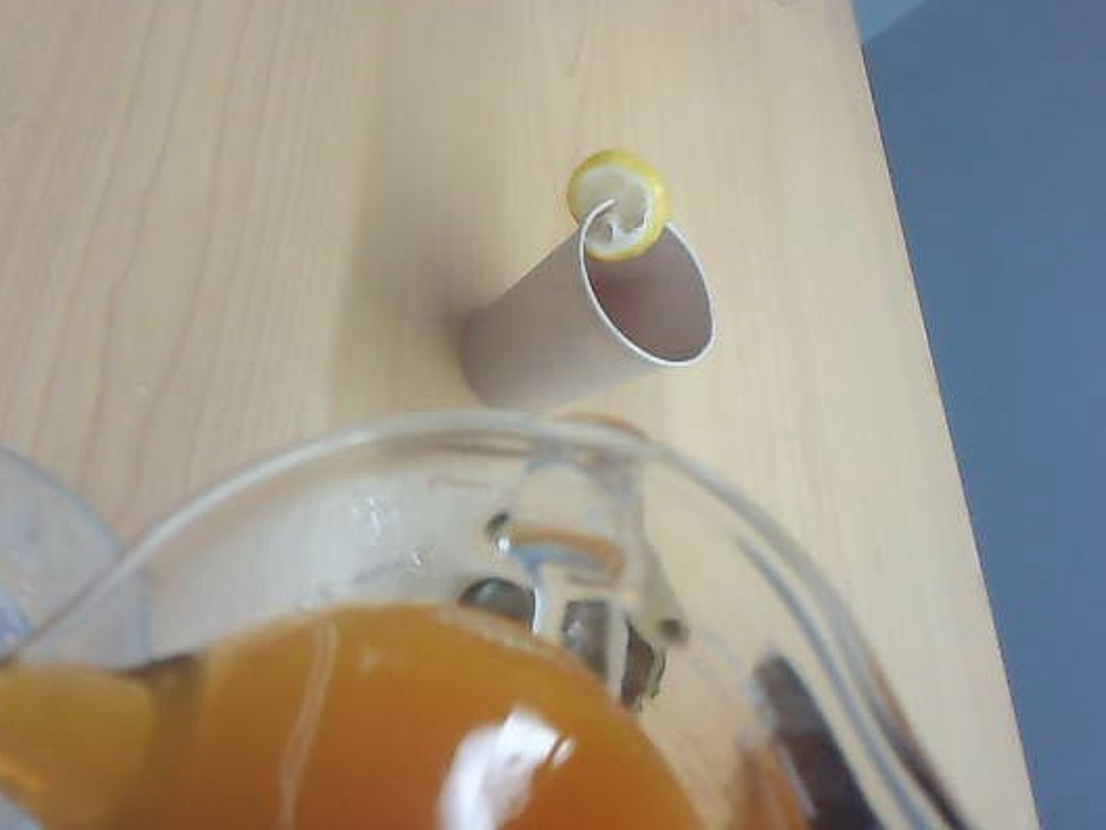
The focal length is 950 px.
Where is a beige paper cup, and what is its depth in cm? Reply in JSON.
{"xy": [580, 327], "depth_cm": 35.8}
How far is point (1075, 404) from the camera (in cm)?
173.1
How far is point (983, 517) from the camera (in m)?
1.779
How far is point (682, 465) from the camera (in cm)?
49.1
